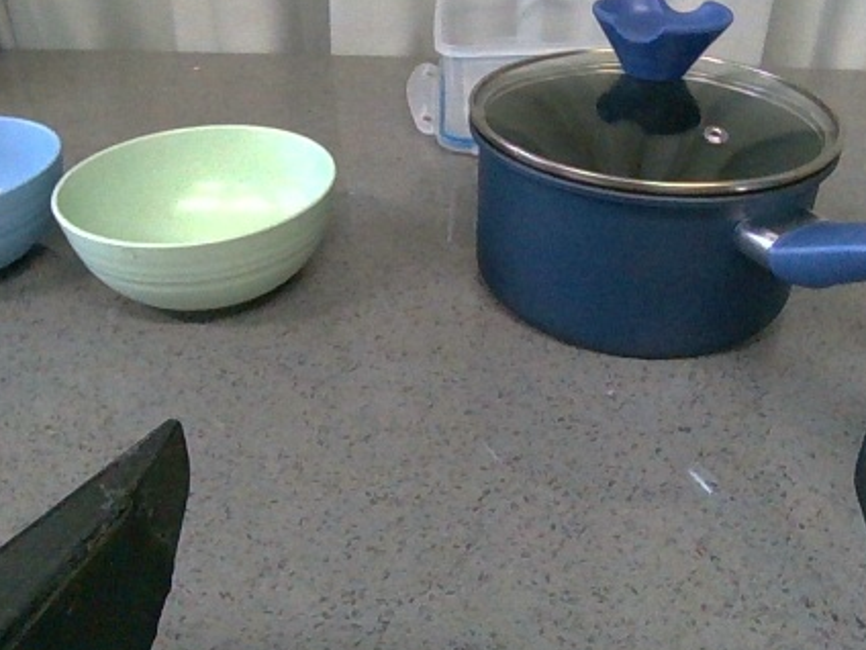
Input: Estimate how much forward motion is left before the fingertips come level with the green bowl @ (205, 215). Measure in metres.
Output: 0.323 m.
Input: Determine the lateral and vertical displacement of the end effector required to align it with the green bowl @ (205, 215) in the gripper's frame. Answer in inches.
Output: 5.4 in to the left; 5.2 in down.
